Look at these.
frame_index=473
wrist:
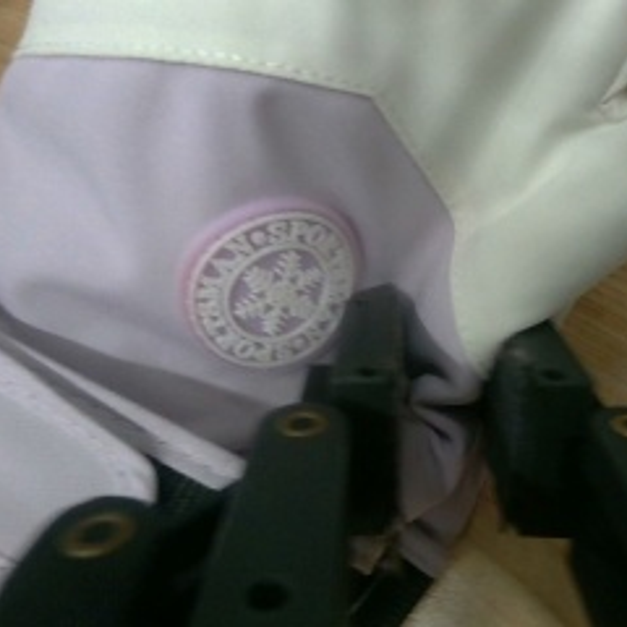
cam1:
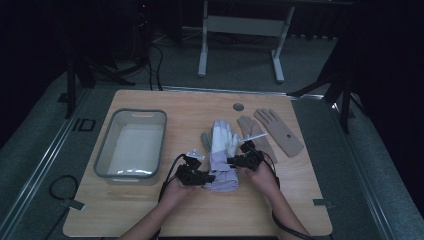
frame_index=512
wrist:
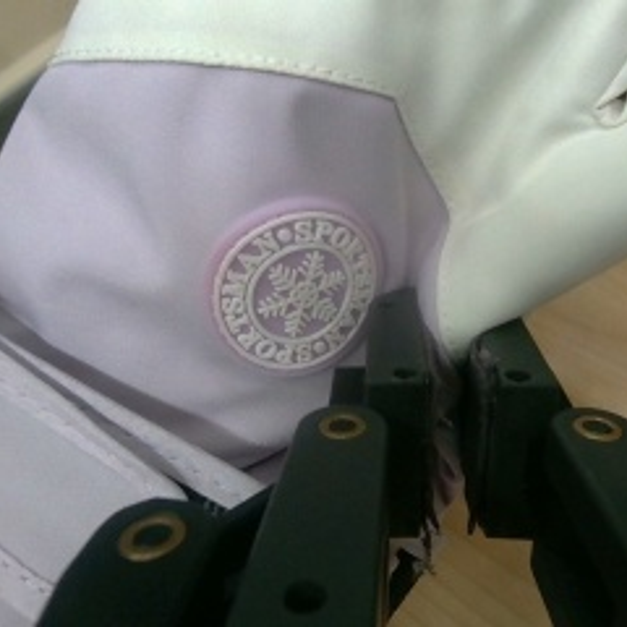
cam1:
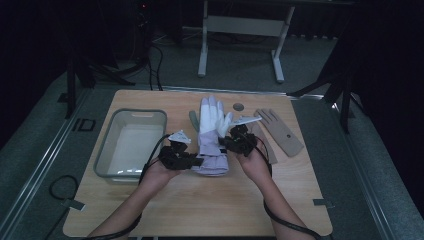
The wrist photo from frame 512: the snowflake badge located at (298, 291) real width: 26mm.
